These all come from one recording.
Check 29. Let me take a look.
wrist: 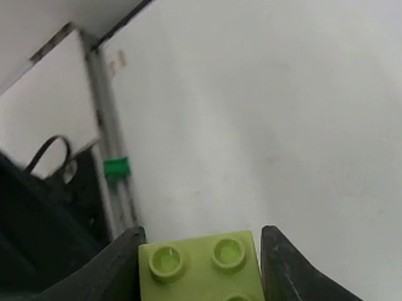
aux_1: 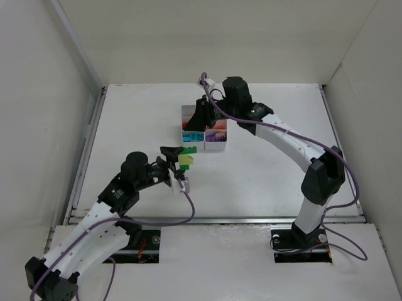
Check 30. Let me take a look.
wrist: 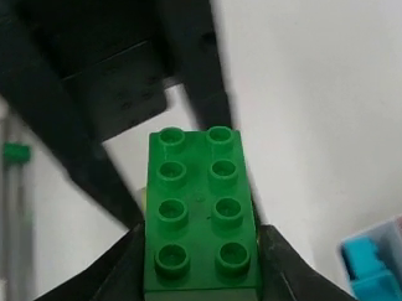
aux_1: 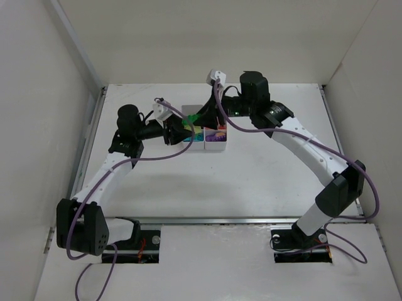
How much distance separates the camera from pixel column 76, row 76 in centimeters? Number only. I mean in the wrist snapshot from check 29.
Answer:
67.2
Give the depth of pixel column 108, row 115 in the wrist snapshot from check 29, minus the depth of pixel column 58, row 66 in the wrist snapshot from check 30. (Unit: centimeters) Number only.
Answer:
43.6
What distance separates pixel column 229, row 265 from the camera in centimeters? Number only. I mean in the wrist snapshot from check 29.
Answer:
12.5
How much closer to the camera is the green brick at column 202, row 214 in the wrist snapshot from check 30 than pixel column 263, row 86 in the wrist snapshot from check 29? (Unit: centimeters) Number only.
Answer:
34.1
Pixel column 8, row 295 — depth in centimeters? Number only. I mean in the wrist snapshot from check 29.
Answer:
18.8
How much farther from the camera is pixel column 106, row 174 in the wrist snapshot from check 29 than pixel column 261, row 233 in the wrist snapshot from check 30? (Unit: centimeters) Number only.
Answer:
43.3
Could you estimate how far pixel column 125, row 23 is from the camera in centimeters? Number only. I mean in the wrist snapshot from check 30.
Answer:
18.5
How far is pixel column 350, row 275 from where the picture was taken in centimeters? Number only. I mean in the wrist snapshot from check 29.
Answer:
37.5
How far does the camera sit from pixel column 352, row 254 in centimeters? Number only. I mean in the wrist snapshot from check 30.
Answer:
38.0
